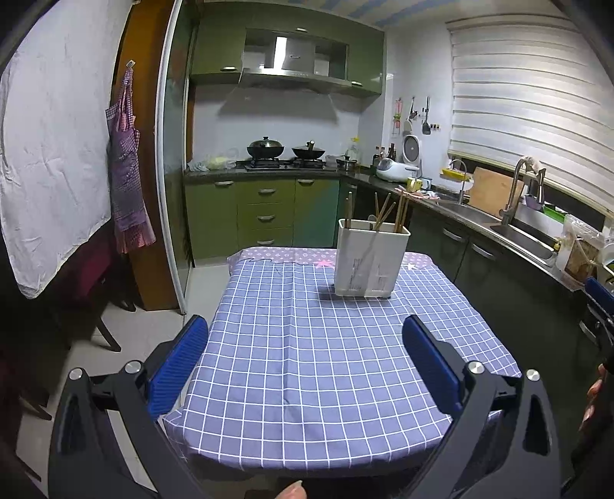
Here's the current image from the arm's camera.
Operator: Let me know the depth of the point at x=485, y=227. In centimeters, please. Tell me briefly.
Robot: In camera coordinates, the point at x=485, y=227 has a depth of 86.0 cm.
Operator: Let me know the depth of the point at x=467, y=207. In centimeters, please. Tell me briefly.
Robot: In camera coordinates, the point at x=467, y=207 has a depth of 120.3 cm.
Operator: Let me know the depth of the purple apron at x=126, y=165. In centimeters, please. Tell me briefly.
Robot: In camera coordinates, the purple apron at x=126, y=165 has a depth of 86.2 cm.
